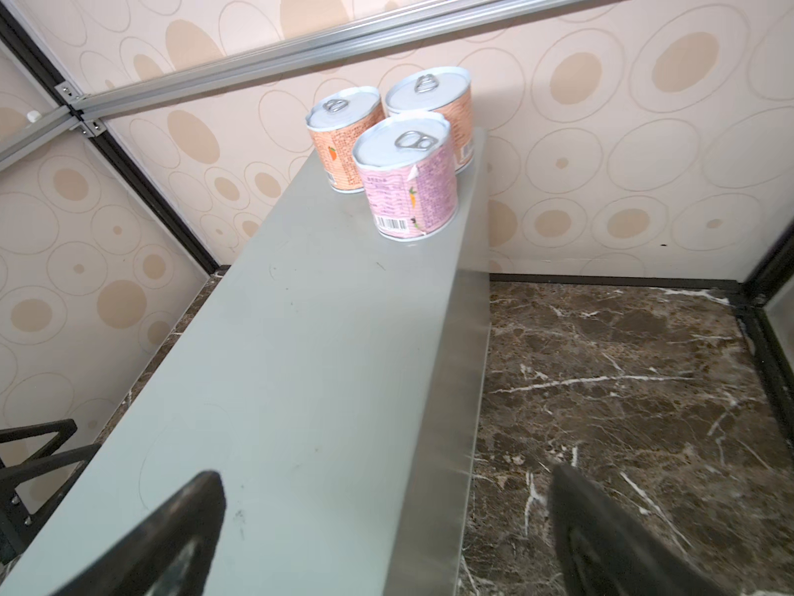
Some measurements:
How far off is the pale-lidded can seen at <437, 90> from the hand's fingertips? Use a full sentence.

From the end effector fingertips to the pale-lidded can seen at <437, 90> it is 11.4 in.

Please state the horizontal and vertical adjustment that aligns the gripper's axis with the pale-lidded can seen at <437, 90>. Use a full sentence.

The in-plane displacement from the gripper axis to the pale-lidded can seen at <437, 90> amounts to 1.9 in right and 4.2 in up.

